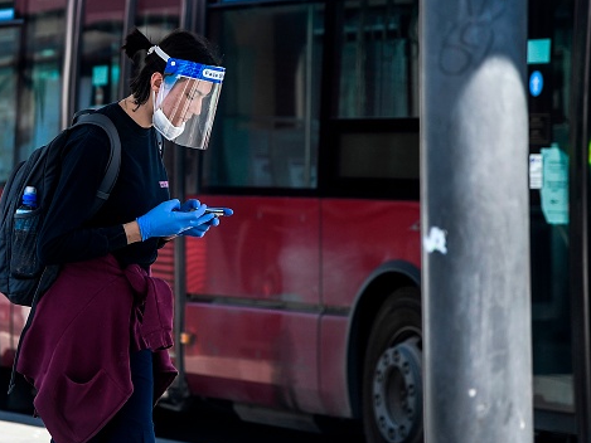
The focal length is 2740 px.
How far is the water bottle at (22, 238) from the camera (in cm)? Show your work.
Edge pixels: (25, 186), (24, 279)
True size ≈ 25.2 cm
Apparent size = √((25 - 24)² + (279 - 186)²) = 93 px
Distance from the camera = focal length × true size / apparent size = 2740 × 25.2 / 93 = 742.5 cm
